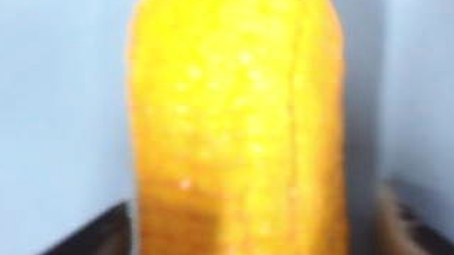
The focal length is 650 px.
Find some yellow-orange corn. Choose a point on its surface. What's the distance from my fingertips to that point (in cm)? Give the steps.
Where the fingertips would meet: pixel (259, 218), depth ≈ 13.4 cm
Yellow-orange corn: pixel (237, 32), depth ≈ 11.3 cm
Ahead = object depth − fingertip depth = 11.3 − 13.4 = -2.1 cm
Right of the fingertips ≈ -0.4 cm
Down from the fingertips ≈ -3.6 cm
Total distance = √(ahead² + right² + down²) = √((-2.1)² + (-0.4)² + (-3.6)²) = 4.2 cm
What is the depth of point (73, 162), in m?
0.153
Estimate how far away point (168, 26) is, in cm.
11.7
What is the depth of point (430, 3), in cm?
14.5
